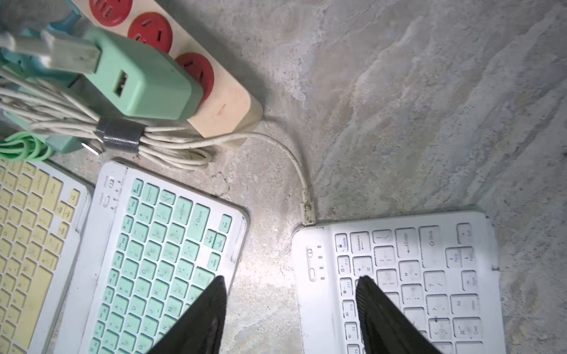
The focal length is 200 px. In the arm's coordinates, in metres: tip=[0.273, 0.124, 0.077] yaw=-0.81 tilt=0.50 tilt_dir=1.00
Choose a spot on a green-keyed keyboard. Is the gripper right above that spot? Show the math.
Green-keyed keyboard: pixel (170, 248)
Spot straight below the gripper: (300, 242)
Offset right in the image ~ -0.117 m
Offset up in the image ~ -0.011 m
Image right, in the arm's axes = (cos(yaw), sin(yaw)) = (cos(-0.81), sin(-0.81)) = (0.689, -0.724)
Image up, in the arm's axes = (-sin(yaw), cos(yaw)) = (0.724, 0.689)
Move = offset right * image right + offset up * image up = -0.117 * (0.689, -0.724) + (-0.011) * (0.724, 0.689) = (-0.089, 0.077) m
Goal = tip + move = (0.273, 0.124) + (-0.089, 0.077) = (0.184, 0.201) m
Length of the move = sqrt((-0.089)**2 + 0.077**2) = 0.118 m
Lined up (within 0.02 m)? 0.118 >= 0.02, so no
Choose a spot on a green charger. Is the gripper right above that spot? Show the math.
Green charger: pixel (140, 79)
Spot straight below the gripper: (300, 242)
Offset right in the image ~ -0.074 m
Offset up in the image ~ 0.094 m
Image right, in the arm's axes = (cos(yaw), sin(yaw)) = (cos(-0.81), sin(-0.81)) = (0.689, -0.724)
Image up, in the arm's axes = (-sin(yaw), cos(yaw)) = (0.724, 0.689)
Move = offset right * image right + offset up * image up = -0.074 * (0.689, -0.724) + 0.094 * (0.724, 0.689) = (0.017, 0.118) m
Goal = tip + move = (0.273, 0.124) + (0.017, 0.118) = (0.290, 0.242) m
Length of the move = sqrt(0.017**2 + 0.118**2) = 0.119 m
Lined up (within 0.02 m)? 0.119 >= 0.02, so no
